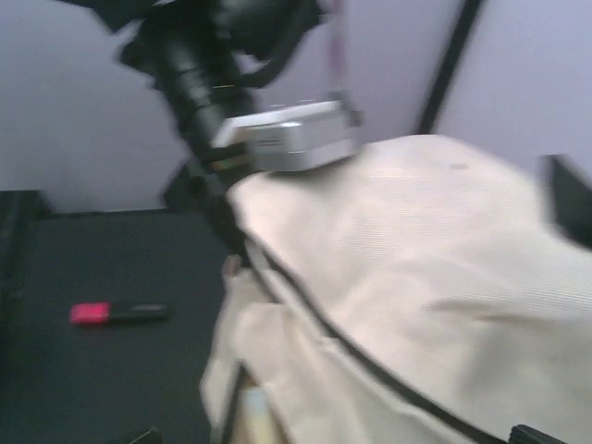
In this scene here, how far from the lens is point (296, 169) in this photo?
202 millimetres

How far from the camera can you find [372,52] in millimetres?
725

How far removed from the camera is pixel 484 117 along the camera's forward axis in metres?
0.721

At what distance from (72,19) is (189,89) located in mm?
446

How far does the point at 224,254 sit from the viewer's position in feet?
2.122

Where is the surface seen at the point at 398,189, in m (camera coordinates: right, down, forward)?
(0.051, -0.016, 0.195)

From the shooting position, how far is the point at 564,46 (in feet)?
1.866

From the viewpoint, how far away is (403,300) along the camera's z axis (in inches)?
6.41

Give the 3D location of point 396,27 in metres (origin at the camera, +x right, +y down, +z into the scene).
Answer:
(0.182, -0.352, 0.710)

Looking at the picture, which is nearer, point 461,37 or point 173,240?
point 173,240

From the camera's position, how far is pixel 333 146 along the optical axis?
0.663 feet

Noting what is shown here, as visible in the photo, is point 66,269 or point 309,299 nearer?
point 309,299

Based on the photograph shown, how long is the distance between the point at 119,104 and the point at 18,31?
0.486 ft

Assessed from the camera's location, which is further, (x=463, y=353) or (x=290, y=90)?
(x=290, y=90)

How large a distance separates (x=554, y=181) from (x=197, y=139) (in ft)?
0.631

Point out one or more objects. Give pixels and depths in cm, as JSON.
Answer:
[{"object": "bag", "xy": [459, 278], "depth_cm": 16.0}]

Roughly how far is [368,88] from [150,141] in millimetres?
415

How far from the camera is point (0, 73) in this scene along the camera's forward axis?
0.585m
